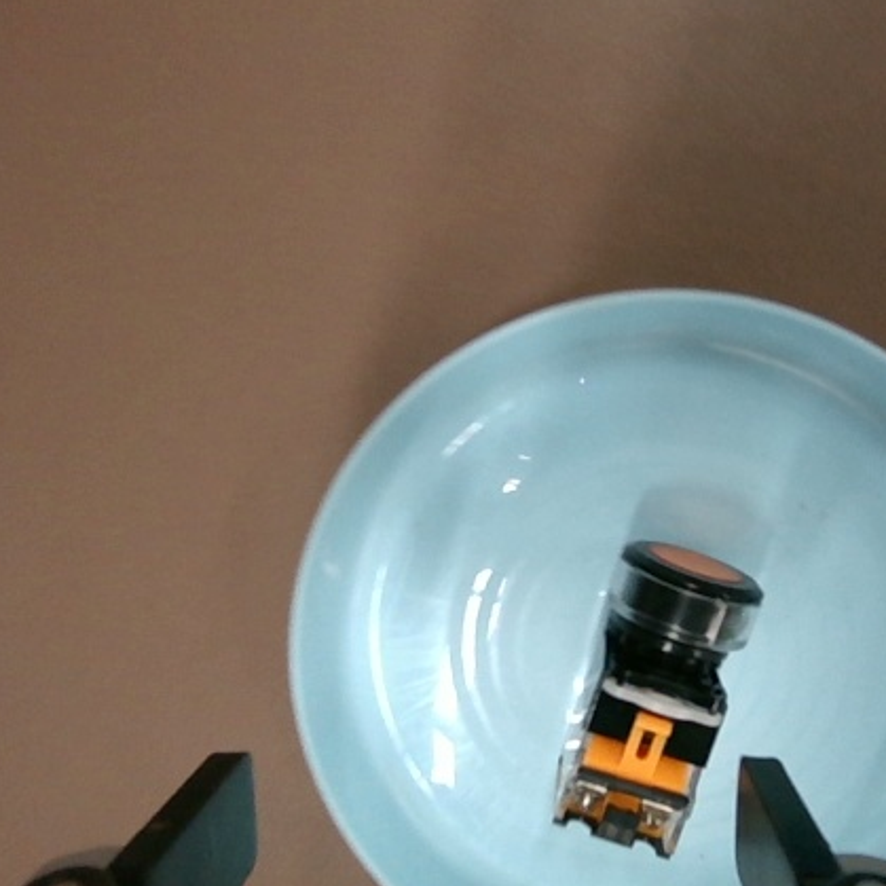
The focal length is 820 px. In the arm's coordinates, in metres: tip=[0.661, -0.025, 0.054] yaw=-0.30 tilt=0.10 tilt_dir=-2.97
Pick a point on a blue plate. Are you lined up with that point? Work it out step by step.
Blue plate: pixel (732, 428)
Where the gripper would land: (526, 702)
Offset right in the image ≈ 0.052 m
Offset up in the image ≈ 0.072 m
Image right, in the arm's axes = (cos(yaw), sin(yaw)) = (cos(-0.30), sin(-0.30)) = (0.955, -0.296)
Image up, in the arm's axes = (-sin(yaw), cos(yaw)) = (0.296, 0.955)
Move = offset right × image right + offset up × image up = 0.052 × (0.955, -0.296) + 0.072 × (0.296, 0.955) = (0.071, 0.053) m
New position = tip + move = (0.661, -0.025) + (0.071, 0.053) = (0.732, 0.028) m
Distance to move = √(0.071² + 0.053²) = 0.089 m
Lined up (within 0.02 m)? 0.089 ≥ 0.02, so no
